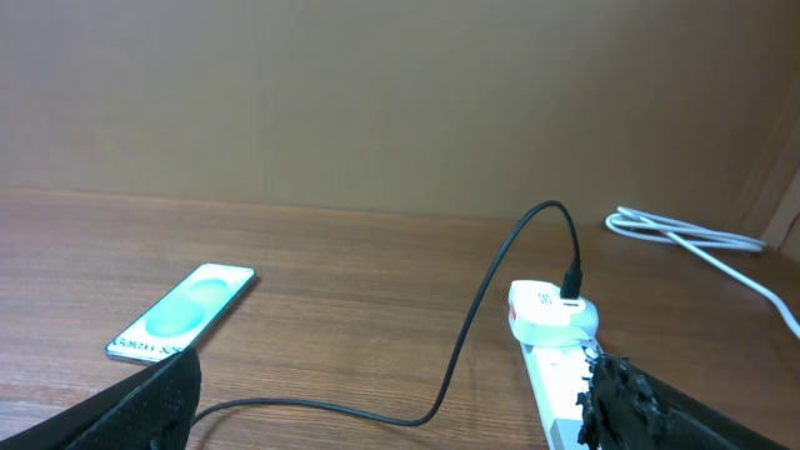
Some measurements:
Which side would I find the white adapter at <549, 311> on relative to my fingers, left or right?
right

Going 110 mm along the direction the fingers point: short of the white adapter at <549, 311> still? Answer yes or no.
yes

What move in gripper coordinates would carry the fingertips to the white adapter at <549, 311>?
right 126 mm / down 135 mm / forward 205 mm

